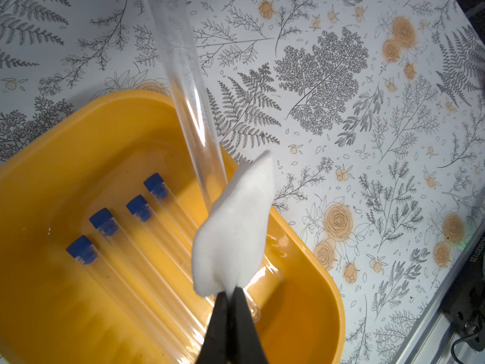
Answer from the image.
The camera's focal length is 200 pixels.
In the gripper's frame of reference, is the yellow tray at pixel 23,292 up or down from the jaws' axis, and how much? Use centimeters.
down: 3.1cm
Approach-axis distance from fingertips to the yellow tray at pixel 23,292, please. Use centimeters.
2.5cm
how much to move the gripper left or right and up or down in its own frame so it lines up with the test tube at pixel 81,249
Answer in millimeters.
left: 116mm, down: 31mm
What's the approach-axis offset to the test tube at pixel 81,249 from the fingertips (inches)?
2.4in
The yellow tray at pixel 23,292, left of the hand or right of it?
left
